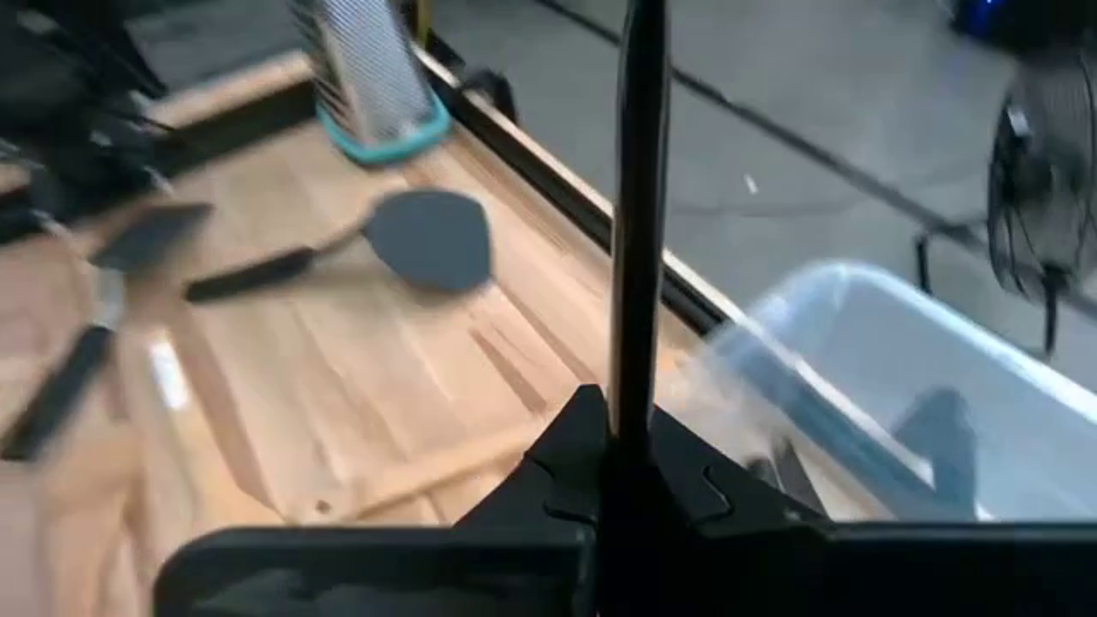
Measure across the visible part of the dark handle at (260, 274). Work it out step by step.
True size ≈ 12.1 cm
Endpoints: (188, 298), (315, 257)
Apparent size = √((315 - 188)² + (298 - 257)²) = 133 px
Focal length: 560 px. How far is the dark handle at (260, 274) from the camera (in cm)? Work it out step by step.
Distance from the camera = focal length × true size / apparent size = 560 × 12.1 / 133 = 50.9 cm
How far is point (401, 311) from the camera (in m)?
0.475
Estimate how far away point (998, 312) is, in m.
1.419
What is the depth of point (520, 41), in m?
2.704
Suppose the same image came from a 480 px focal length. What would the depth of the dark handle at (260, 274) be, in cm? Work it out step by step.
Distance from the camera = focal length × true size / apparent size = 480 × 12.1 / 133 = 43.7 cm
